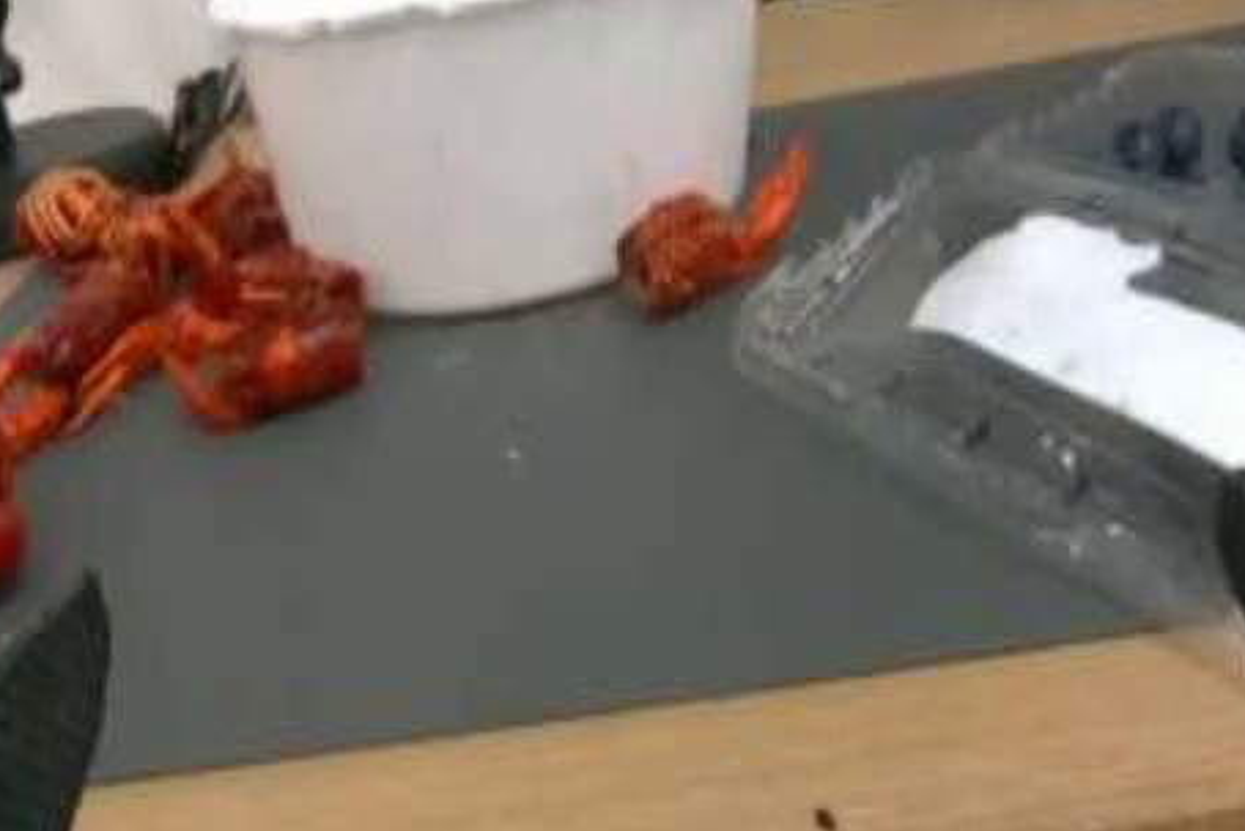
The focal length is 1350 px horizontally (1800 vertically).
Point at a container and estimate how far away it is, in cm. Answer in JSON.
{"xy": [492, 75], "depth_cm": 44.6}
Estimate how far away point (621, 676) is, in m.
0.305
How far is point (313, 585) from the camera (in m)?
0.359
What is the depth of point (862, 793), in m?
0.263
